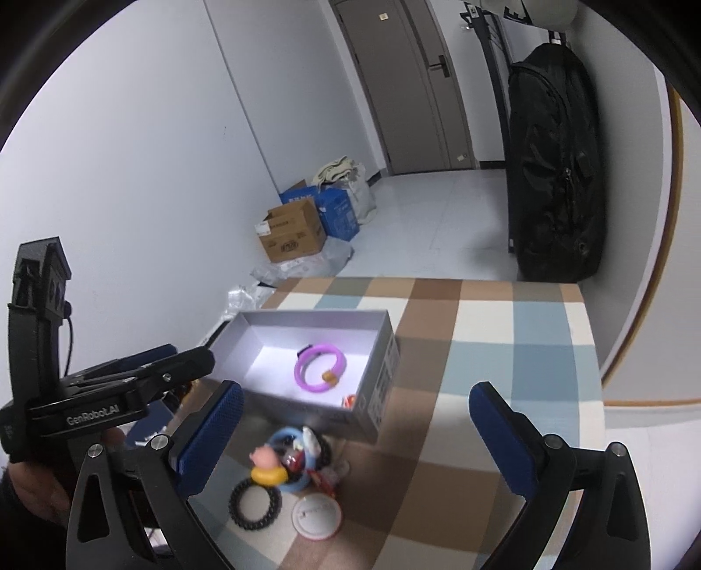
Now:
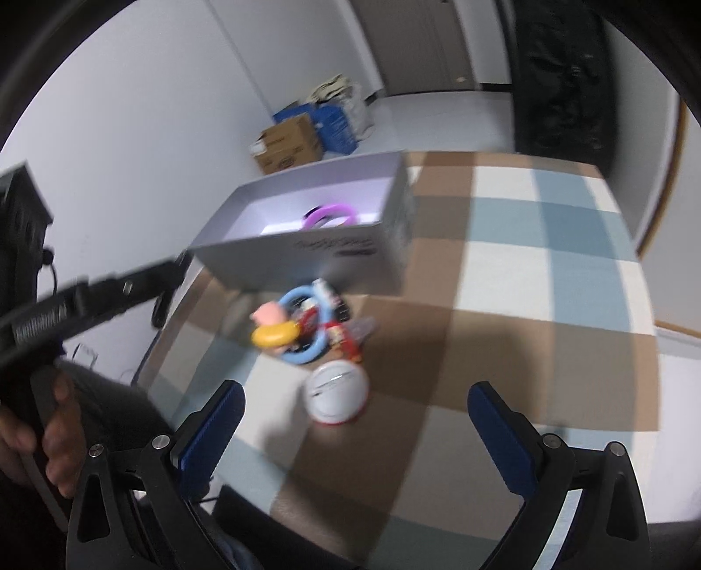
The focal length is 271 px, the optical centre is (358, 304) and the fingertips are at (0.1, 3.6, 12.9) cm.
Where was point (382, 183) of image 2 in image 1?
[368, 335]
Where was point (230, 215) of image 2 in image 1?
[232, 337]
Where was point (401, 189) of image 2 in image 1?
[384, 348]
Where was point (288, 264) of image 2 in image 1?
[279, 407]
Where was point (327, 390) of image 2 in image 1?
[309, 516]
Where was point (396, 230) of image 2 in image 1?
[374, 395]
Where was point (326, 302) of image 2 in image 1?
[310, 451]
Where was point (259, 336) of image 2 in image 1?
[255, 473]
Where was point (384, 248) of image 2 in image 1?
[360, 423]
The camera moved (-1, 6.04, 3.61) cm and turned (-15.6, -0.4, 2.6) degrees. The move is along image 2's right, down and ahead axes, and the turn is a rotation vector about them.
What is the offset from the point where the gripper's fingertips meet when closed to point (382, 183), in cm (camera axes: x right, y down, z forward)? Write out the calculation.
In image 1: (368, 335)
Lens distortion: too large to triangulate
Estimated depth ≈ 21.2 cm
Right of the camera ≈ 2.1 cm
Down from the camera ≈ -10.3 cm
Offset = (right, down, depth) − fingertips = (2.1, -10.3, 21.2) − (0.1, 3.6, 12.9) = (2.0, -13.9, 8.3) cm
Between the fingers? no
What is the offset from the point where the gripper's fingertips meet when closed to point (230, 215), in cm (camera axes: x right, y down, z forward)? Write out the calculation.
In image 1: (232, 337)
Lens distortion: too large to triangulate
Estimated depth ≈ 24.7 cm
Right of the camera ≈ -13.2 cm
Down from the camera ≈ -9.2 cm
Offset = (right, down, depth) − fingertips = (-13.2, -9.2, 24.7) − (0.1, 3.6, 12.9) = (-13.3, -12.8, 11.8) cm
Between the fingers? no
